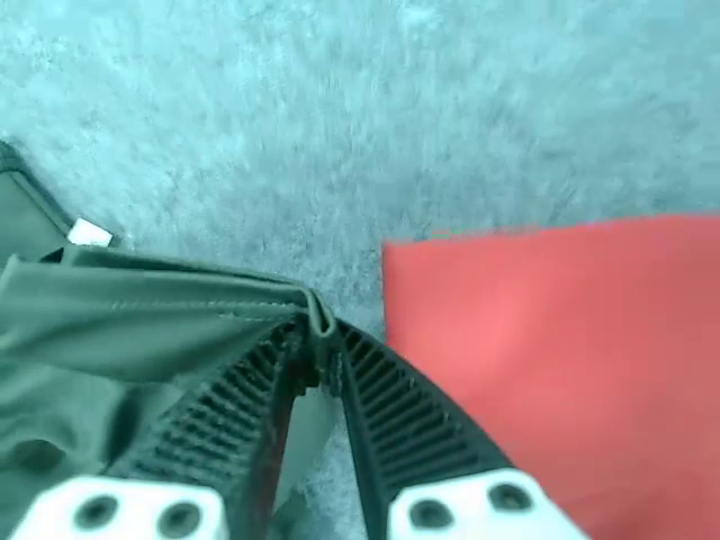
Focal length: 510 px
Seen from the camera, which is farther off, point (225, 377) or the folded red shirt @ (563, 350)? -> The more distant is the folded red shirt @ (563, 350).
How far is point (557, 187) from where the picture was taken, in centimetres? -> The depth is 23.5 cm.
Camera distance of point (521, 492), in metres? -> 0.078 m.
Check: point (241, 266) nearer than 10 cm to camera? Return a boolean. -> False
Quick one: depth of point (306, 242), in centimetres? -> The camera is 23.8 cm from point (306, 242).
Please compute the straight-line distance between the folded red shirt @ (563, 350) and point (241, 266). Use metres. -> I get 0.145 m.
